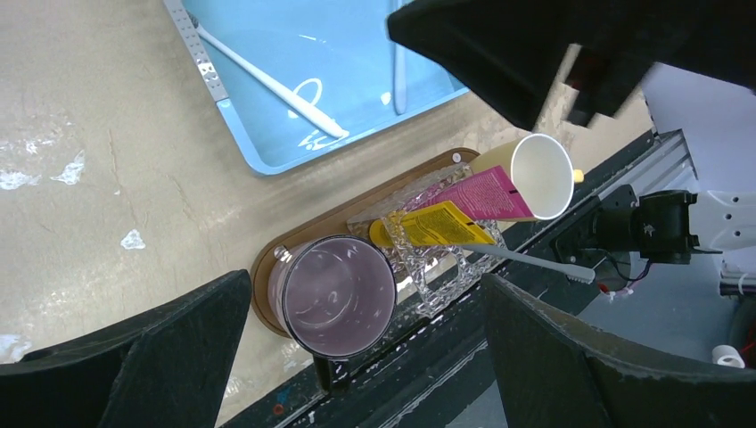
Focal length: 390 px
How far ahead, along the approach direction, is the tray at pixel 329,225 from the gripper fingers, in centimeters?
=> approx. 16.3 centimeters
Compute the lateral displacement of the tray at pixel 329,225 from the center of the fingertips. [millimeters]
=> 45 millimeters left
